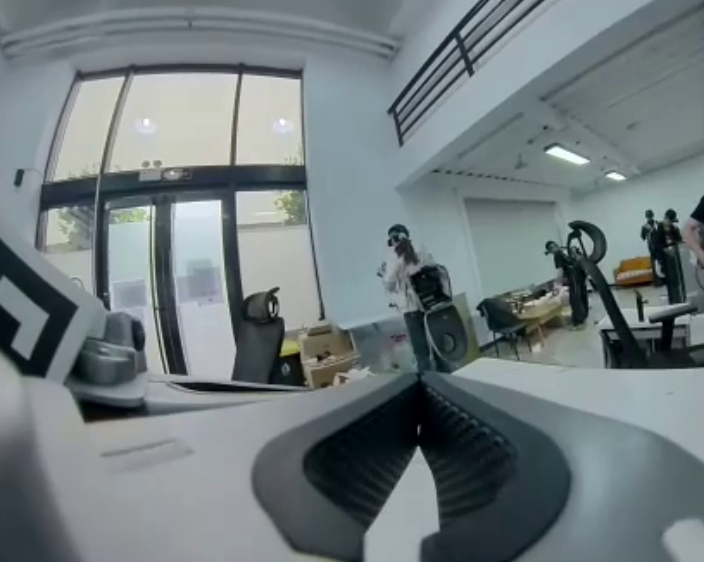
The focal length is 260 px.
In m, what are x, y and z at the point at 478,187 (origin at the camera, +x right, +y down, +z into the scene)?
(2.102, -1.588, 3.846)

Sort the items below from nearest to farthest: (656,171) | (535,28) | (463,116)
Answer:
1. (535,28)
2. (463,116)
3. (656,171)

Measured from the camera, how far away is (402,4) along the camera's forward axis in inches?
96.18

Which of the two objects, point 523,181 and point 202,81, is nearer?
point 202,81

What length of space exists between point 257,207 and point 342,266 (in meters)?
1.270

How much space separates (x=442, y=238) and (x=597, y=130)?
275.6 centimetres

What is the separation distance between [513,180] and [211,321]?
5323mm

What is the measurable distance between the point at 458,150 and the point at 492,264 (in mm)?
2130

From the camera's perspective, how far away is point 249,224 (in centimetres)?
311.9

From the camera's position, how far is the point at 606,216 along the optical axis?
3638 mm

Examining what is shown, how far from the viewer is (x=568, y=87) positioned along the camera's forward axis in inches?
57.14

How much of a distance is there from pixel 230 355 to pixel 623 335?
336.0 cm

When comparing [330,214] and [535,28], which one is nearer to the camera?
[535,28]

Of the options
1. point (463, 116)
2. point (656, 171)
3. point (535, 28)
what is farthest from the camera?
point (656, 171)

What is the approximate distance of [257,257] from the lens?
3.121 meters

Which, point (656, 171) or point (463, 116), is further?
point (656, 171)

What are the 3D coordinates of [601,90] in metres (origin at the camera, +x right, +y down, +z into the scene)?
(2.354, -1.871, 1.377)

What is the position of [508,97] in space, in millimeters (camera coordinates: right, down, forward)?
(1168, -1456, 1493)

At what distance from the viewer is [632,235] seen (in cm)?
318.7

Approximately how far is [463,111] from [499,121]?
364mm

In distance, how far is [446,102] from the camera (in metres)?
2.148

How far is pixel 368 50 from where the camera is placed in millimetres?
3232

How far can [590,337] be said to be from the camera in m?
2.455
